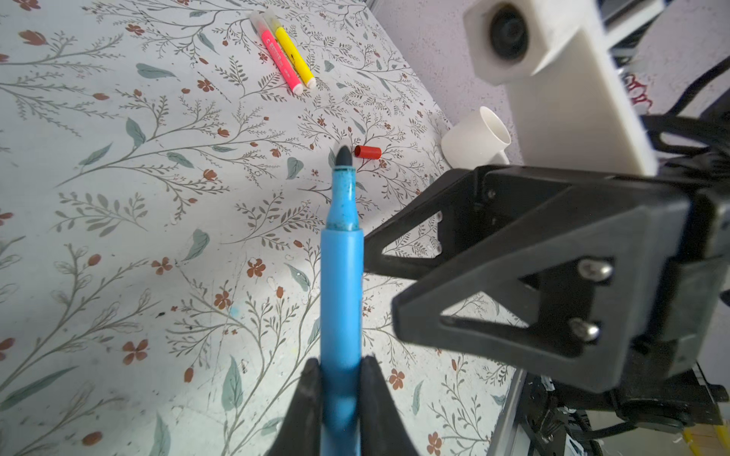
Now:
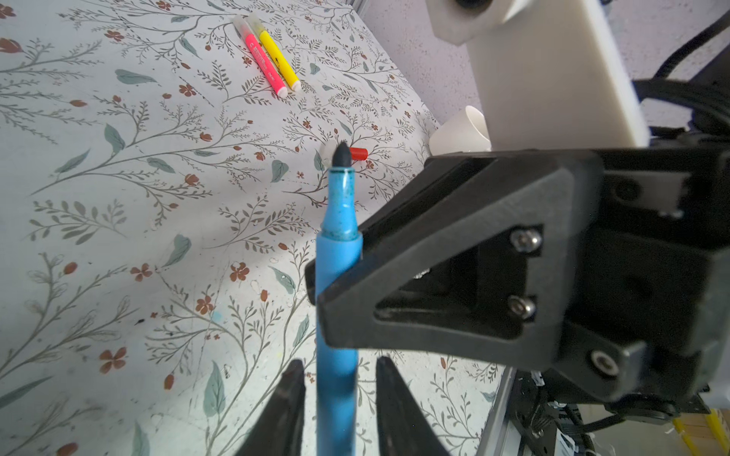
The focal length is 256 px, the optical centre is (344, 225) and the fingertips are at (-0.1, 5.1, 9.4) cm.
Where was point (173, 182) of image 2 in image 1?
[192, 177]
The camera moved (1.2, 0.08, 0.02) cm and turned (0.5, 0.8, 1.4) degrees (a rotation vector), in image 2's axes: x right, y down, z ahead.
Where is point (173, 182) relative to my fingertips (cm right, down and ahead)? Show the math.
Same point in image 1: (192, 177)
Lens distortion: small
Without the rotation = (192, 177) rotated by (-0.5, -0.8, -1.4) degrees = (186, 183)
Parallax in x = 186 - 173 = 13 px
Pixels from centre = 186 - 344 = -158 px
Depth = (focal length * move right - pixels from centre * move ahead) / parallax = (256 * 1.2 - (-158) * 0.02) / 13 = (307.2 - (-3.16)) / 13 = 310.36 / 13 = 23.9 cm
Right of the camera: about -15.9 cm
Down from the camera: about -3.7 cm
Offset = (right, down, depth) - fingertips = (-15.9, -3.7, 23.9) - (-0.1, 5.1, 9.4) = (-15.8, -8.8, 14.5) cm
Between the fingers? no
